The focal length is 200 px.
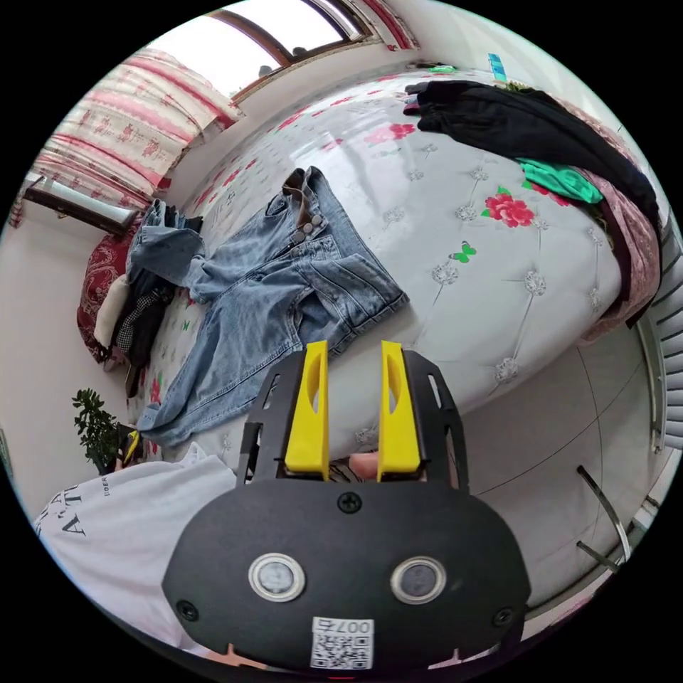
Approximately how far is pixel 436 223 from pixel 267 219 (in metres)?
0.402

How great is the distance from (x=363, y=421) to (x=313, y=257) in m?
0.282

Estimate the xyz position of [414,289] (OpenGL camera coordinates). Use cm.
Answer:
(9.9, 8.3, -26.6)

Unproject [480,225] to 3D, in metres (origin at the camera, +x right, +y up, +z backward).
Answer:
(0.214, 0.194, -0.236)

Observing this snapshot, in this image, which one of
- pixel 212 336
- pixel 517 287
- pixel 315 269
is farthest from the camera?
pixel 212 336

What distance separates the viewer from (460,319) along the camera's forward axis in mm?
231

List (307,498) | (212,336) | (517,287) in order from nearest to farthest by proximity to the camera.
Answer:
(307,498) → (517,287) → (212,336)

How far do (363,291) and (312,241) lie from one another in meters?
0.163

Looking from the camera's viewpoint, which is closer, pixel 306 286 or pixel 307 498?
pixel 307 498

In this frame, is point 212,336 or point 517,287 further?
point 212,336

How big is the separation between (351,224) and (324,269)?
0.116m

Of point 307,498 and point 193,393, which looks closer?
point 307,498

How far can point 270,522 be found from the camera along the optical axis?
0.039 meters

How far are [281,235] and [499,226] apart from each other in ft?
1.363

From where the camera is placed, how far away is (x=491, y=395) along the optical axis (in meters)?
0.212

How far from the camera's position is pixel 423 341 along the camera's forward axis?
24.8 centimetres

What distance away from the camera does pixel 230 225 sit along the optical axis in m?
0.618

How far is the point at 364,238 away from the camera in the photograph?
324mm

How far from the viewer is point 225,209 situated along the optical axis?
71.9 centimetres

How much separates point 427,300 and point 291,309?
0.217 m

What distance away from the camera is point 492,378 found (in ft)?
0.679

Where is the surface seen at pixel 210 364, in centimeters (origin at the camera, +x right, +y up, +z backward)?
(-33.7, -3.9, -43.7)

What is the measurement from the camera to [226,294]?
442mm
